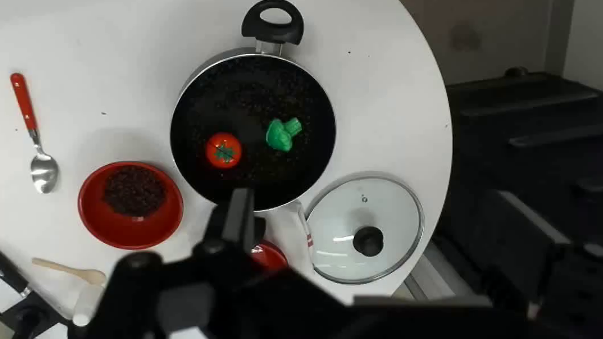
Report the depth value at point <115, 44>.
60.4 cm

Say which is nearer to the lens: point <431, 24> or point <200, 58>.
point <200, 58>

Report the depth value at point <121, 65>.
61.8 cm

